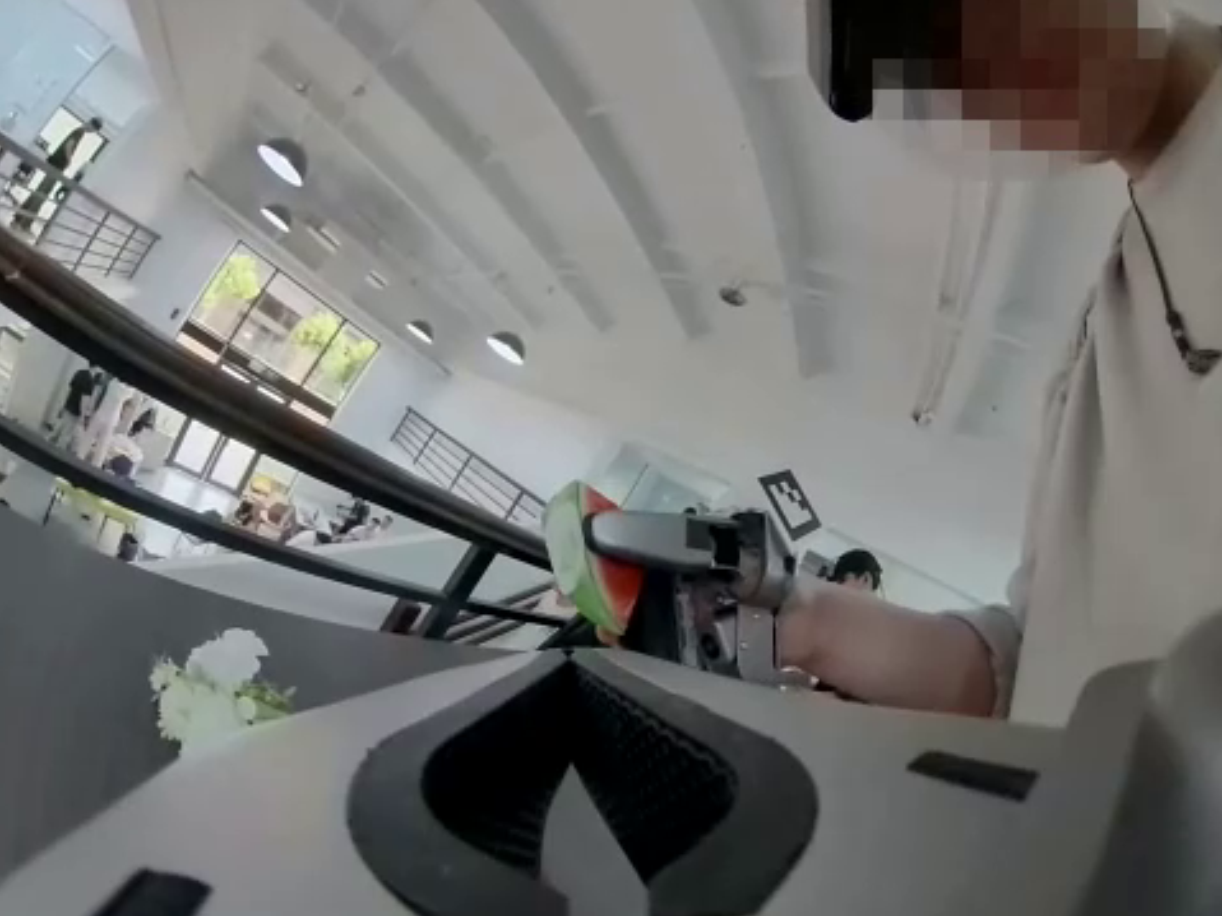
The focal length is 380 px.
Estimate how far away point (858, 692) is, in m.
0.242
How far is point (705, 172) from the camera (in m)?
2.018
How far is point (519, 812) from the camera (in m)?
0.075
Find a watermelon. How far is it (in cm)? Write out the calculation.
Location: (603, 585)
Opposite edges: (563, 488), (621, 630)
Apparent span = √((621 − 563)² + (630 − 488)²) = 153 px
Actual span ≈ 9.5 cm
Distance = focal length × actual span / apparent span = 380 × 9.5 / 153 = 23.6 cm
